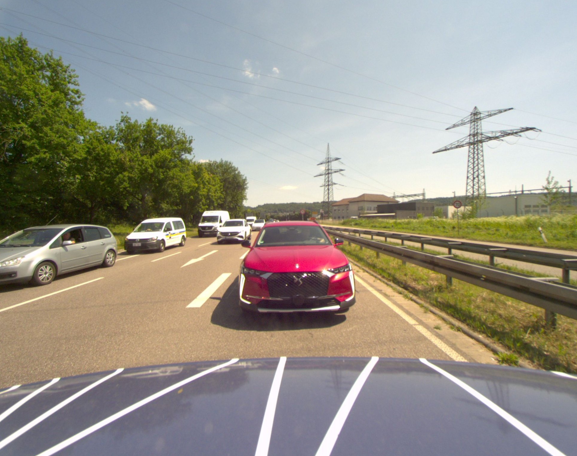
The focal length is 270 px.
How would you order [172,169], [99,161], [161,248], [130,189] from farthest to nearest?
1. [172,169]
2. [99,161]
3. [130,189]
4. [161,248]

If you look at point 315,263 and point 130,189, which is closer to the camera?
point 315,263

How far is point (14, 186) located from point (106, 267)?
16.2m

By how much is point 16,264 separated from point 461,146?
69890 mm

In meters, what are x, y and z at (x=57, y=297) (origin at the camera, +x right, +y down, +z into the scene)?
(-5.49, 1.63, 6.38)

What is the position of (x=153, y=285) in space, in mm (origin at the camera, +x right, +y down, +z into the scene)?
(-3620, 1525, 7198)

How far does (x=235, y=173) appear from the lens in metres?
53.1

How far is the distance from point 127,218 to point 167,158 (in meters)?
24.8

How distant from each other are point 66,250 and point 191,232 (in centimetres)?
2444

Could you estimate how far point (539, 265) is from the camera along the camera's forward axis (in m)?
6.28

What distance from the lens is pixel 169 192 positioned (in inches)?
925

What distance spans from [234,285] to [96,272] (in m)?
7.87

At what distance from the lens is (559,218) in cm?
2365

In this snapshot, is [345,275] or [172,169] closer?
[345,275]

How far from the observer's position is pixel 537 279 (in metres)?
7.11

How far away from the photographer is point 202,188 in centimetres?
3269

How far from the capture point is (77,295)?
21.2ft

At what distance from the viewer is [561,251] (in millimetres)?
15223

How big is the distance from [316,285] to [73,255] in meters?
7.93

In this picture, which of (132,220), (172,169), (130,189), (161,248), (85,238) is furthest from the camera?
(132,220)

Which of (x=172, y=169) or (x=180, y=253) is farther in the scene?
(x=172, y=169)

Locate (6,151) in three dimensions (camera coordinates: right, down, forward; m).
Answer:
(-18.93, -5.12, 17.69)

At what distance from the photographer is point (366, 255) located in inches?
429
